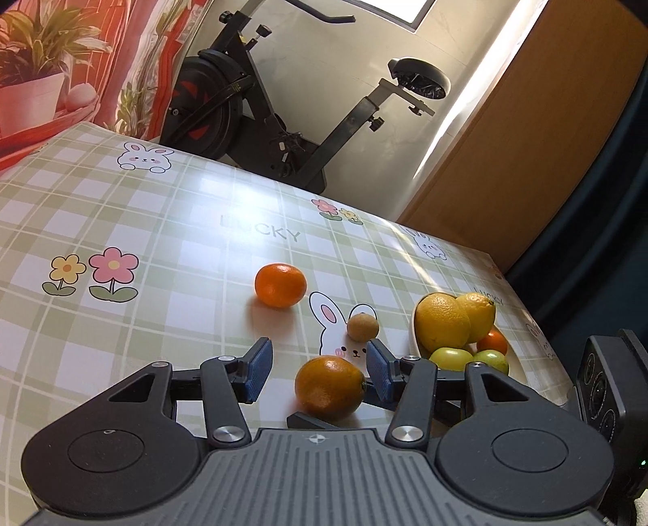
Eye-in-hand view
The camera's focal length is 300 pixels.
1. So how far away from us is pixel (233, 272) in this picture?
9.6 in
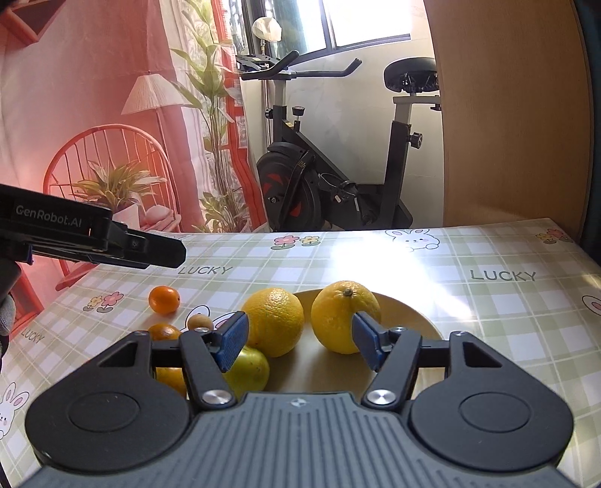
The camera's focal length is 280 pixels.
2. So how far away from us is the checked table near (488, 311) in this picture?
8.8 in
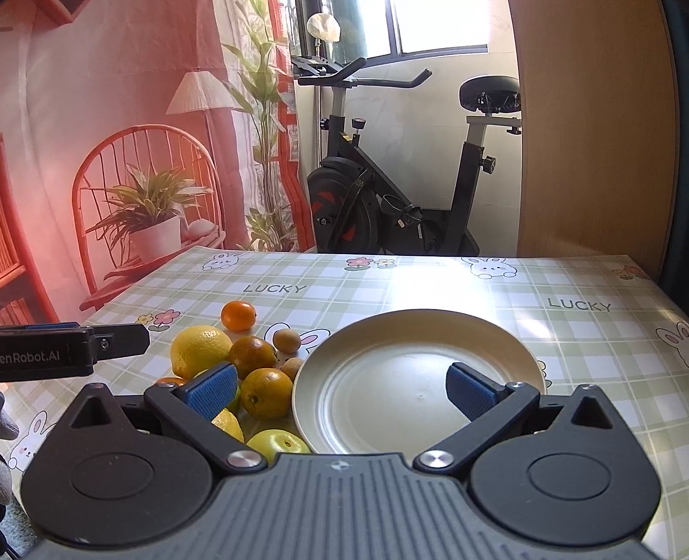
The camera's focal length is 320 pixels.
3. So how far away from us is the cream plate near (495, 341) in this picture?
10.5 in
